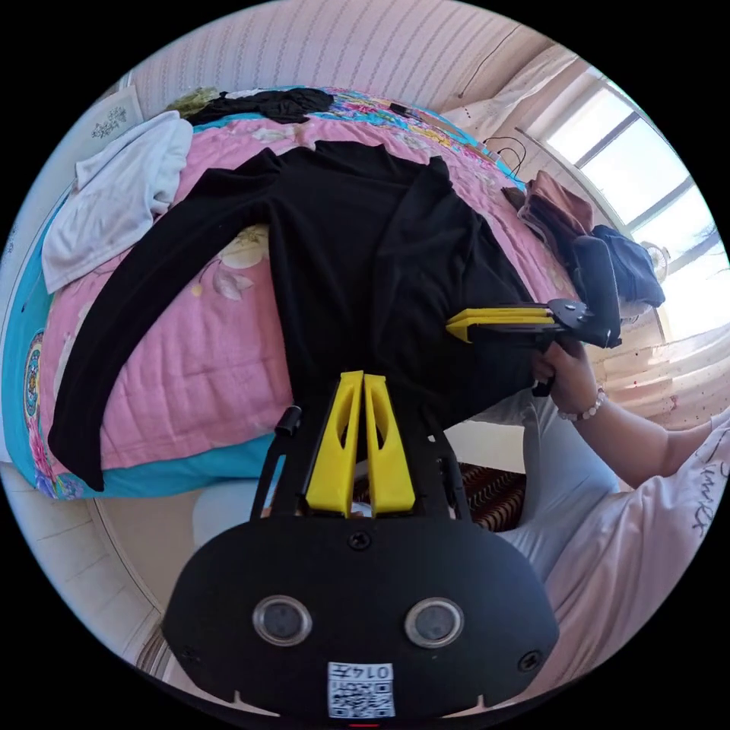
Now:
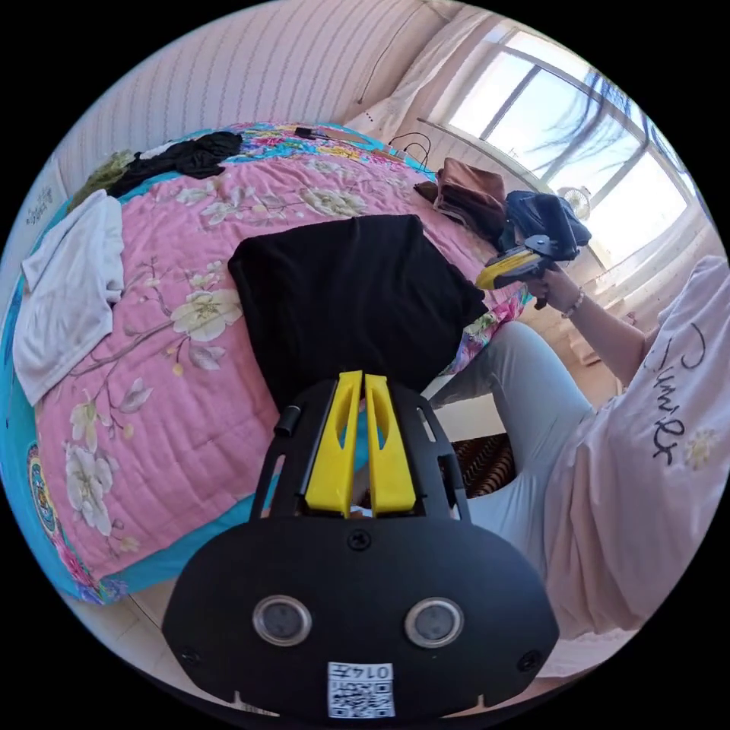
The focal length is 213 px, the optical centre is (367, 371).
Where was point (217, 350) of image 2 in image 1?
[244, 281]
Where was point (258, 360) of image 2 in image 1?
[284, 302]
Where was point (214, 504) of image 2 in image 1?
[187, 442]
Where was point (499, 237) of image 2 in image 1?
[575, 268]
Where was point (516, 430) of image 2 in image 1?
[538, 475]
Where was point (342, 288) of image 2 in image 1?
[402, 255]
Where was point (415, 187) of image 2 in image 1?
[502, 189]
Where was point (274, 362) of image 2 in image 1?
[301, 309]
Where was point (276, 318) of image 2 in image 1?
[318, 264]
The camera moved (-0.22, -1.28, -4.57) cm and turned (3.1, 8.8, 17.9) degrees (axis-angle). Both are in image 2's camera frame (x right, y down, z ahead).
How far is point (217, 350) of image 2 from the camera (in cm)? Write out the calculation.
Same point in image 1: (244, 281)
Lens distortion: too large to triangulate
Depth ~ 22.9 cm
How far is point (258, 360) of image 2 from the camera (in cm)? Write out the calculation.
Same point in image 1: (284, 302)
Lens distortion: too large to triangulate
Depth ~ 24.1 cm
